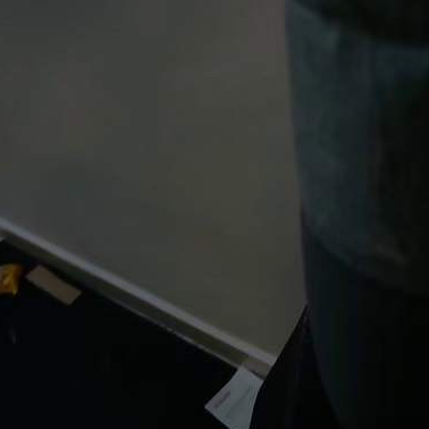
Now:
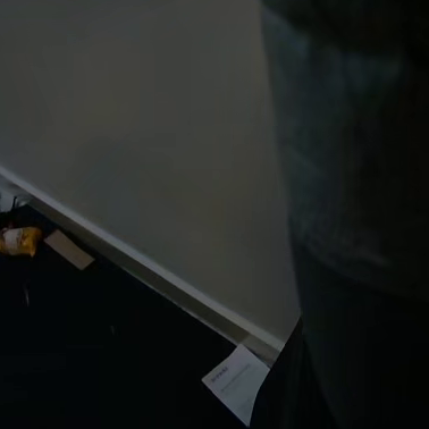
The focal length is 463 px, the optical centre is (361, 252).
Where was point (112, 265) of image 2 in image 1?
[100, 296]
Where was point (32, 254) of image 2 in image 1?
[14, 292]
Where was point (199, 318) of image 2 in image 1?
[196, 343]
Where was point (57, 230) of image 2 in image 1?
[39, 266]
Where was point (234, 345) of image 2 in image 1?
[235, 368]
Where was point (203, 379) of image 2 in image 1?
[206, 406]
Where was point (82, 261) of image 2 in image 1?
[68, 295]
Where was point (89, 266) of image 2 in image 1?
[76, 300]
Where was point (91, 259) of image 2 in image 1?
[78, 292]
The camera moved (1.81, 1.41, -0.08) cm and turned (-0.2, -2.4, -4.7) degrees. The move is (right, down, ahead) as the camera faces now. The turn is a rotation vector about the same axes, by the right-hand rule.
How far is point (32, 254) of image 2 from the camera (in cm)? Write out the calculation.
Match in image 1: (14, 292)
Lens distortion: too large to triangulate
Depth by eye ≈ 79.4 cm
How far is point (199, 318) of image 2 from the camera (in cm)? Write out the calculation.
Match in image 1: (196, 343)
Lens distortion: small
Corrected for the turn = (196, 343) rotated by (0.2, 2.4, 4.7) degrees = (211, 327)
Parallax in x = 211 - 199 = 12 px
Pixels from centre = 211 - 361 = -150 px
Depth = (focal length · move right - pixels from centre · move ahead) / parallax = (463 · 1.81 - (-150) · (-0.08)) / 12 = (838.03 - 12) / 12 = 826.03 / 12 = 68.8 cm
